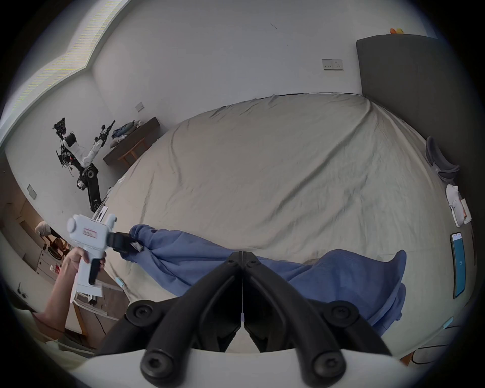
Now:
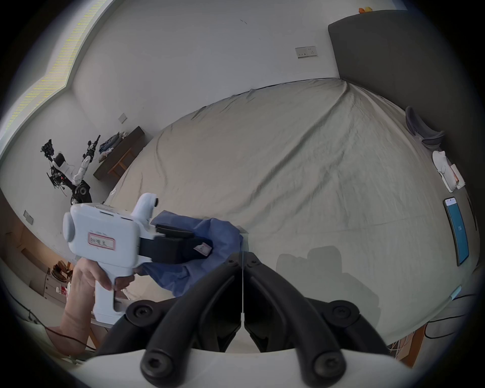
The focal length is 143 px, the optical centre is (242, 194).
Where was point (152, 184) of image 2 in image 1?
[164, 180]
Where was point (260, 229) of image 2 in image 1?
[280, 247]
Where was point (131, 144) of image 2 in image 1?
[145, 133]
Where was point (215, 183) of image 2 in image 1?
[234, 190]
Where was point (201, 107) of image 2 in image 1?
[221, 106]
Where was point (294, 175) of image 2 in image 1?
[319, 195]
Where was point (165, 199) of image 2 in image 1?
[178, 199]
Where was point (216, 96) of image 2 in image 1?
[237, 97]
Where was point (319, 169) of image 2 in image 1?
[343, 191]
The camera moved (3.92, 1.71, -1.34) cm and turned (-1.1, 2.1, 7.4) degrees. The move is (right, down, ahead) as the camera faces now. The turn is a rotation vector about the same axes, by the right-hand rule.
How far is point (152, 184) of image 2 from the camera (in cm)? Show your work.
In image 1: (164, 180)
Lens distortion: too large to triangulate
Depth ≈ 56.3 cm
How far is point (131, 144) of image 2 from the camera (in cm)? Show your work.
In image 1: (145, 133)
Lens distortion: too large to triangulate
Depth ≈ 133.5 cm
